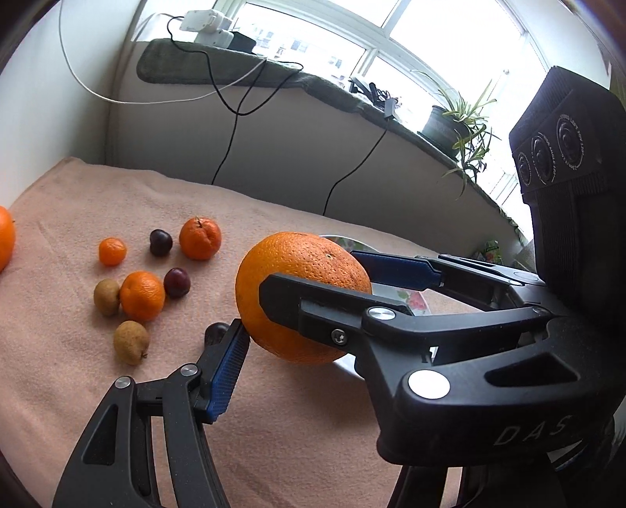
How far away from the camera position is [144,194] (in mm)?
231

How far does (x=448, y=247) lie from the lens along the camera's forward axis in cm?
73.4

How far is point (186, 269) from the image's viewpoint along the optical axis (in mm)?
200

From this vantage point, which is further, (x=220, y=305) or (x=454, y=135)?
(x=454, y=135)

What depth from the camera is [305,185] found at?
1.543 ft

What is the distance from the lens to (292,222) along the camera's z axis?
1.059ft

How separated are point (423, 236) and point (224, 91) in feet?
2.09

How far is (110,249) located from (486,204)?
903mm

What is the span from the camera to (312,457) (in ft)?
0.41

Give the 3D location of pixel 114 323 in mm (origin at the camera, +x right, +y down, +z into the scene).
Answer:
(-144, 48, 131)

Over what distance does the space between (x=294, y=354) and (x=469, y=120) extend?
673mm

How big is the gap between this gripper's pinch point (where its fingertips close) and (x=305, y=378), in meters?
0.07

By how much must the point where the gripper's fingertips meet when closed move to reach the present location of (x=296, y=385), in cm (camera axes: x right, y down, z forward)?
(-0.9, 6.1, 3.6)

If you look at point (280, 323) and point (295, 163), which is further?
point (295, 163)

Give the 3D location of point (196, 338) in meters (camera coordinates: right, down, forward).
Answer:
(-0.084, 0.059, 0.160)

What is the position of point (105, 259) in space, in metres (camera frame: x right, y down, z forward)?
(-0.173, 0.000, 0.150)

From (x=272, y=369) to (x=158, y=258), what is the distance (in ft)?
0.47

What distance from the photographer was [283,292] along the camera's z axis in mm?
84

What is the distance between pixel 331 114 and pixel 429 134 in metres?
0.34

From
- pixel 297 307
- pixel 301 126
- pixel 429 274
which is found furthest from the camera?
pixel 301 126

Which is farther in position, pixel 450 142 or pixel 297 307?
pixel 450 142

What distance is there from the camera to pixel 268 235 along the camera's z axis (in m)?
0.28

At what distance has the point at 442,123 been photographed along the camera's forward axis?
0.49m

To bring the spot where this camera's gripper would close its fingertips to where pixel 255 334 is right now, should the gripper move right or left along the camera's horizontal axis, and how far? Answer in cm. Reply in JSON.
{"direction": "left", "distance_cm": 2.3}

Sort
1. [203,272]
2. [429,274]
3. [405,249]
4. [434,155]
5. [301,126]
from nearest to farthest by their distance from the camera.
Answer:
[429,274], [203,272], [301,126], [405,249], [434,155]

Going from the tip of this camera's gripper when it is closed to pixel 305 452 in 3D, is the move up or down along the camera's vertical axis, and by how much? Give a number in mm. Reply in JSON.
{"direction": "down", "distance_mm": 98}

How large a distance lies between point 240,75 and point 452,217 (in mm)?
668
